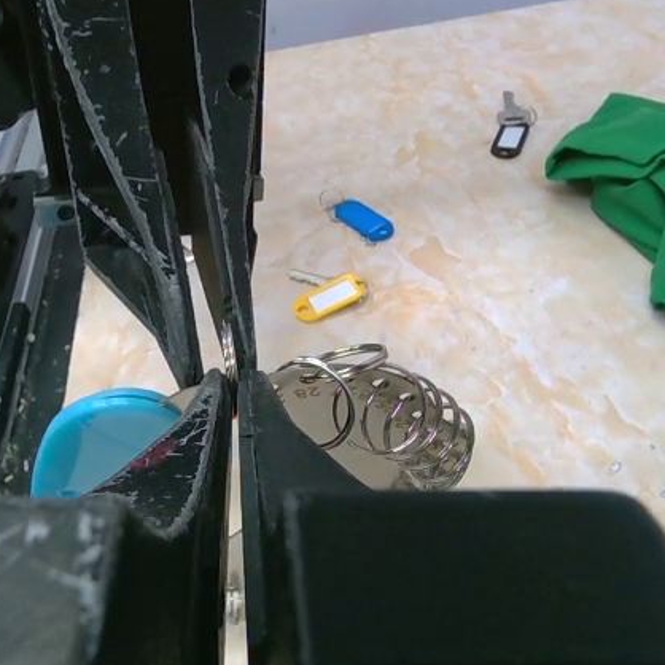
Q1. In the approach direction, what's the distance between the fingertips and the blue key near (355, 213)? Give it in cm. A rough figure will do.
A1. approximately 25 cm

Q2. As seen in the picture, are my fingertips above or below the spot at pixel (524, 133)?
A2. below

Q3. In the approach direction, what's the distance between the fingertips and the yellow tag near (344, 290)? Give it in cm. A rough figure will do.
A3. approximately 18 cm

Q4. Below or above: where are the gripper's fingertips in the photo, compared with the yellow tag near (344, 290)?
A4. below

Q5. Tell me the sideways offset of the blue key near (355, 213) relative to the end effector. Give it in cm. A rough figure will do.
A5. right: 7 cm

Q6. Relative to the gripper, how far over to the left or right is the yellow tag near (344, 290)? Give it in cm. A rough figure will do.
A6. right: 6 cm

